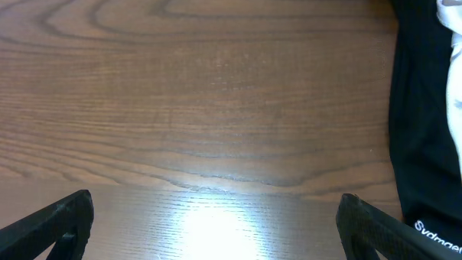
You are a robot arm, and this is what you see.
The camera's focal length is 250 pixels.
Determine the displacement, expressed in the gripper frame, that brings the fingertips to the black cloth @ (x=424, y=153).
right: 0.212 m, down: 0.062 m, forward: 0.144 m

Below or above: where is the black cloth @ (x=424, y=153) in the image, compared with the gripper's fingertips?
above

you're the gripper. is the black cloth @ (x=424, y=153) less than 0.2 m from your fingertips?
nope

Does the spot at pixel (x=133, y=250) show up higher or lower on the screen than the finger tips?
lower

